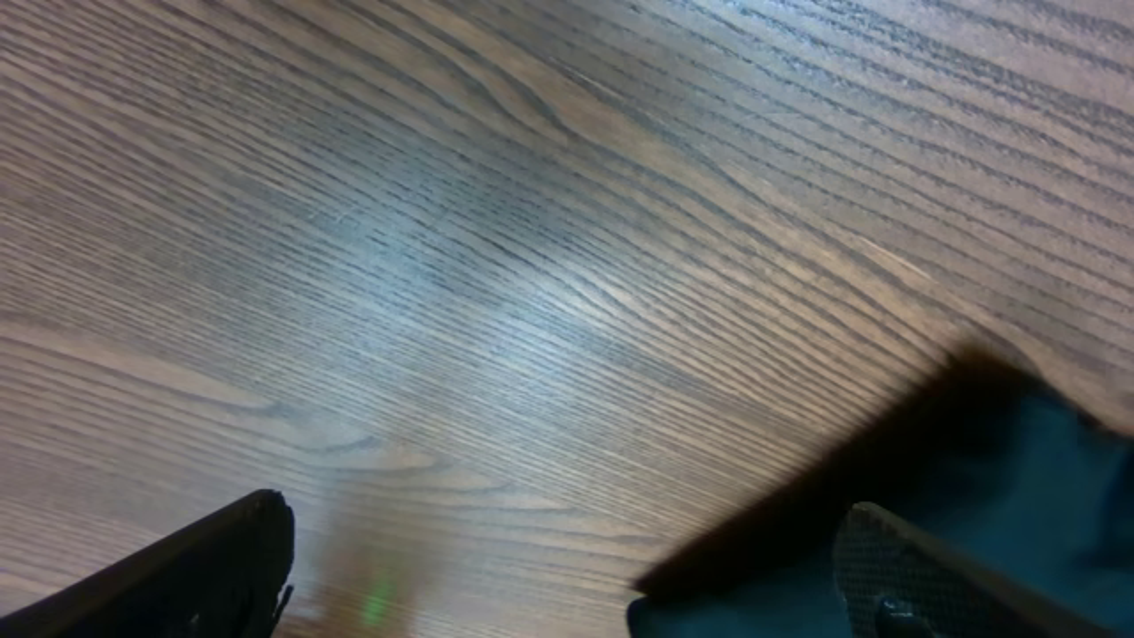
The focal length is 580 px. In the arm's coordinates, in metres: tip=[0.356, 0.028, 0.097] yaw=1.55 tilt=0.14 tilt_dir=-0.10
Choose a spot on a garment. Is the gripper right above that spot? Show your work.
Garment: pixel (1014, 484)
Going straight down, the gripper lands at: (571, 240)
Error right in the picture ≈ 0.172 m
Error up in the picture ≈ -0.091 m
Picture right, in the arm's axes = (cos(yaw), sin(yaw)) = (cos(1.55), sin(1.55)) = (0.021, 1.000)
Picture up, in the arm's axes = (-sin(yaw), cos(yaw)) = (-1.000, 0.021)
Move = error right × picture right + error up × picture up = 0.172 × (0.021, 1.000) + (-0.091) × (-1.000, 0.021) = (0.095, 0.170) m
Target = tip + move = (0.356, 0.028) + (0.095, 0.170) = (0.451, 0.198) m
Length of the move = √(0.095² + 0.170²) = 0.195 m
Lined up (within 0.02 m)? 0.195 ≥ 0.02, so no
